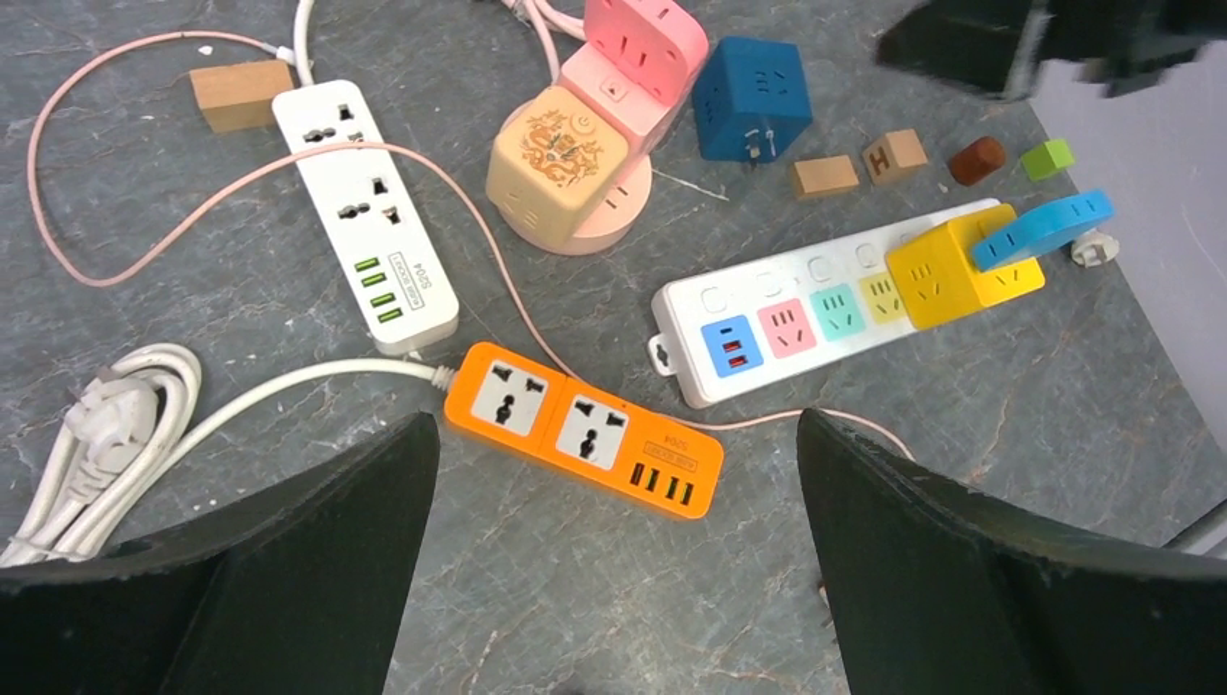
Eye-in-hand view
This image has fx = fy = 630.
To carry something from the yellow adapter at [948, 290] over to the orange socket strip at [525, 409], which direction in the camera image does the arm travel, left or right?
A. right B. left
B.

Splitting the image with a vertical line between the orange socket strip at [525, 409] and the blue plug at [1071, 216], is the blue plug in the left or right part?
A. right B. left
A.

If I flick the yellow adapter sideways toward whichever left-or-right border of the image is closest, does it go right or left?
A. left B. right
B.

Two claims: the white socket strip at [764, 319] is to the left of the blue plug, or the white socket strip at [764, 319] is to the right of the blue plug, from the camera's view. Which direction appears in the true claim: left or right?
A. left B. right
A.

